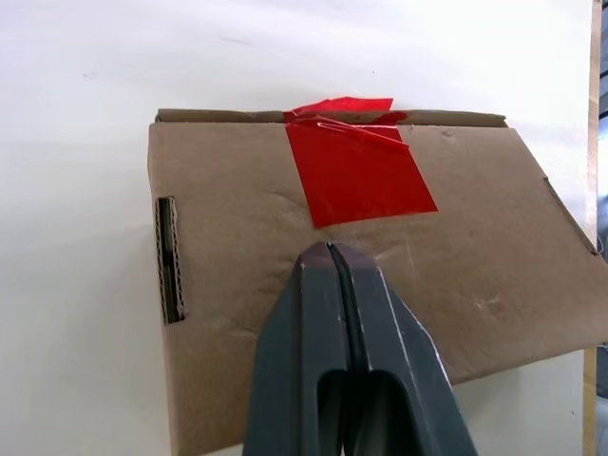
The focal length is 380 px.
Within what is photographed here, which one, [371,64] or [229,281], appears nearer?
[229,281]

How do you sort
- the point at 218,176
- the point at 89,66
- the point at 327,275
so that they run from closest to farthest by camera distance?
the point at 327,275 → the point at 218,176 → the point at 89,66

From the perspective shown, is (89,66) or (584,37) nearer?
(89,66)

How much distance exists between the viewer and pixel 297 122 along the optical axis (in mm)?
131

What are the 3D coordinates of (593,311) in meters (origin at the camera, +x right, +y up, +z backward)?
(0.091, -0.026, -0.115)

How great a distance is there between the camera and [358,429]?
0.207 ft

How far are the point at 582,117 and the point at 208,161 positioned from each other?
0.895 feet

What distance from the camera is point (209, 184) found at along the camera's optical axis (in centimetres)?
11.0

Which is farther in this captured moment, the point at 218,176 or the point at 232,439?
the point at 218,176

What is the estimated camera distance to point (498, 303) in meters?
0.109

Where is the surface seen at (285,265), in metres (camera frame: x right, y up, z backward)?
(-0.005, -0.010, -0.101)

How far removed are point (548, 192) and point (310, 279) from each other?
0.115 m

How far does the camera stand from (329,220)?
4.39 inches

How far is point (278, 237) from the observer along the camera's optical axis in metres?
0.105

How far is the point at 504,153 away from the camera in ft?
0.480

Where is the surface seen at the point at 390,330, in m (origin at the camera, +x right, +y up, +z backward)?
(0.015, -0.017, -0.063)

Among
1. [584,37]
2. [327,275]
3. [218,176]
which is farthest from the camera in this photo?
[584,37]

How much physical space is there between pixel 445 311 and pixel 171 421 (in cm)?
7.4

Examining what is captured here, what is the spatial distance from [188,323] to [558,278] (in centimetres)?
11.4

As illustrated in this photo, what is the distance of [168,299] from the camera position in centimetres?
9.1

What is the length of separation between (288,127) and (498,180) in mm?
80

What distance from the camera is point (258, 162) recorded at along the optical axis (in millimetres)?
118
